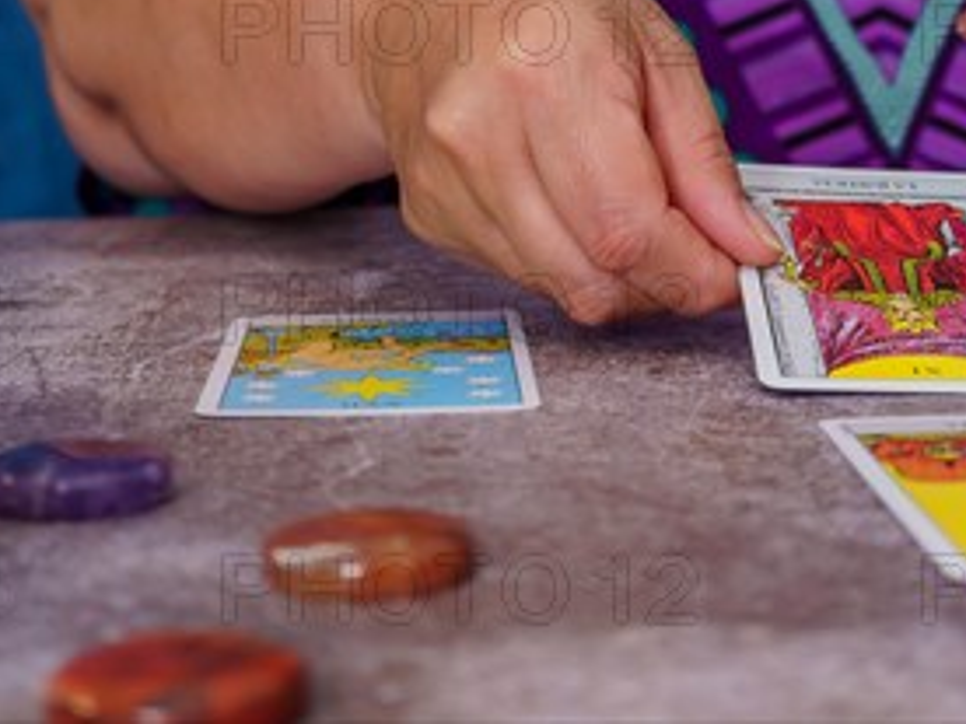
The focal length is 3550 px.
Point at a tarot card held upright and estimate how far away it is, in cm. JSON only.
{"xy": [901, 288], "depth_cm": 77.5}
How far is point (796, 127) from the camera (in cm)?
102.9
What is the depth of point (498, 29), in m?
0.73
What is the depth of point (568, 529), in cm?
62.2
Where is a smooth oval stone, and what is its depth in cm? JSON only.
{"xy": [369, 554], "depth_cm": 58.6}
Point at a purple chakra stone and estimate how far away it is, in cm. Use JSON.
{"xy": [75, 480], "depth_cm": 62.1}
